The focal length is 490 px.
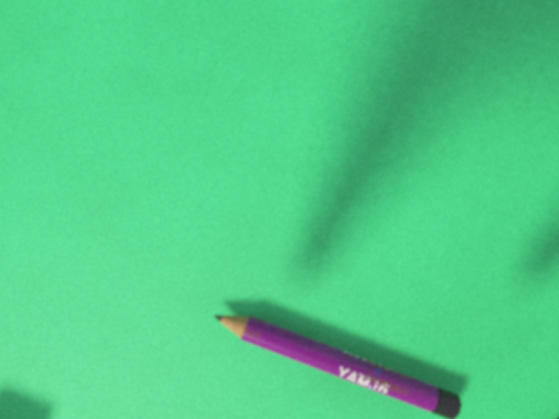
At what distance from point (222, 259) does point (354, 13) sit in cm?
9.2

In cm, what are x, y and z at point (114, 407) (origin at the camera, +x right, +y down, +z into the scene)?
(-5.7, 6.8, 17.0)

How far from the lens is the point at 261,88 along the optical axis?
0.16 metres

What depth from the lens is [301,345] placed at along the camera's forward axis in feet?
0.52

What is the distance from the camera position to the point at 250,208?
0.16m

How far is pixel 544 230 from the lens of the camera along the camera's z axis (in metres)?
0.16

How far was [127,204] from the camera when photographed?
0.540 feet

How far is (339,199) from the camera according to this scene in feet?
0.53

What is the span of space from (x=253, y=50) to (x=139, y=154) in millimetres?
51

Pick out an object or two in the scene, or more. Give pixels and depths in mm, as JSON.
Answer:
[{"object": "pen", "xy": [344, 365], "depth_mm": 159}]

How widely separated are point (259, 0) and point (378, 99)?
50 mm

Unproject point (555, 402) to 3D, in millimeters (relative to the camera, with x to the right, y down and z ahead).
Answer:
(93, 65, 166)

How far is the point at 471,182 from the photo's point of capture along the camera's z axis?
161 mm

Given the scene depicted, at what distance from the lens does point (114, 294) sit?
0.17m
